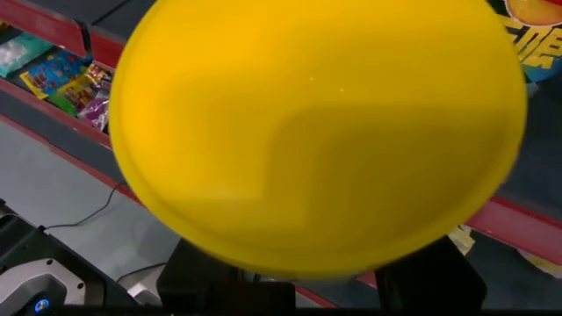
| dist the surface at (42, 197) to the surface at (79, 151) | 0.25 m |
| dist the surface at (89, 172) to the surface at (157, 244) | 0.46 m |
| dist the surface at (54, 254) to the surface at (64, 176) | 1.09 m |
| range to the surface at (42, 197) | 1.23 m |
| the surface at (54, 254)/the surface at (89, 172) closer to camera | The surface at (54, 254) |
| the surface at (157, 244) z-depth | 1.15 m |
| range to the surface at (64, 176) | 1.27 m |
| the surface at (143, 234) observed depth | 1.17 m |
